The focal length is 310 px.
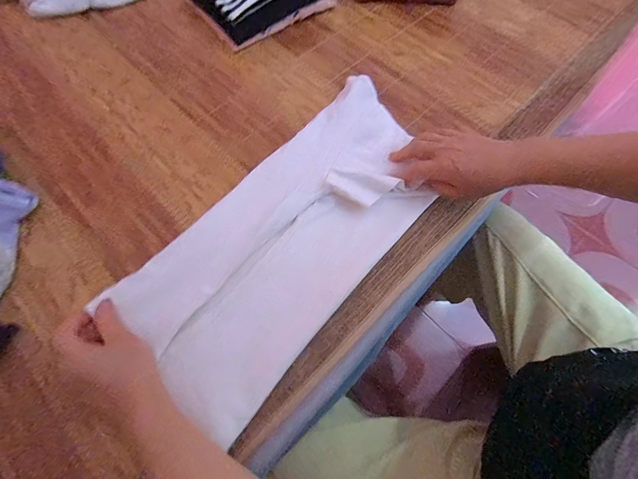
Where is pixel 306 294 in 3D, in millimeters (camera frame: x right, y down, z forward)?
(-14, 62, 357)

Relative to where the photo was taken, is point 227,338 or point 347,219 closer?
point 227,338

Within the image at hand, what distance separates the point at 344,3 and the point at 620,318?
66.8 cm

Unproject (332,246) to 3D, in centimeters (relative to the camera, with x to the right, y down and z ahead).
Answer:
(1.6, 0.8, 37.7)

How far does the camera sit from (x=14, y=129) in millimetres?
442

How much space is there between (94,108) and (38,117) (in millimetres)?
77

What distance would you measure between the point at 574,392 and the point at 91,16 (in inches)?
35.93

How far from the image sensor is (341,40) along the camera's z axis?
0.538 m

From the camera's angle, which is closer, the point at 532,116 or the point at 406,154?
the point at 406,154

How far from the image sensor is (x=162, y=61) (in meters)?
0.506

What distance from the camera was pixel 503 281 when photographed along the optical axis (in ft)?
1.628

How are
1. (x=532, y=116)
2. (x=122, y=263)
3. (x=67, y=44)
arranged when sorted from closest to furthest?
(x=122, y=263) < (x=532, y=116) < (x=67, y=44)

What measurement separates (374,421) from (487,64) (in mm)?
582

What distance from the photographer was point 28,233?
383 mm

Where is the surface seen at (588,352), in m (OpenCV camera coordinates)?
(0.307, 0.128, 0.357)

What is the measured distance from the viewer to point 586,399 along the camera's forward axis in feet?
1.114

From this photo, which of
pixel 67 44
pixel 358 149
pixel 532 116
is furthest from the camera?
pixel 67 44

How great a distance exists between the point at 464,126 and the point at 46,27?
0.723 meters

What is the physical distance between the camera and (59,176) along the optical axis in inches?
16.33

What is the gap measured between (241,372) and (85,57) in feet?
1.856

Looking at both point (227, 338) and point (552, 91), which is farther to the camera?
point (552, 91)

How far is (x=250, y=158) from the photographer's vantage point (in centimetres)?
43.4

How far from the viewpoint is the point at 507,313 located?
47.5cm
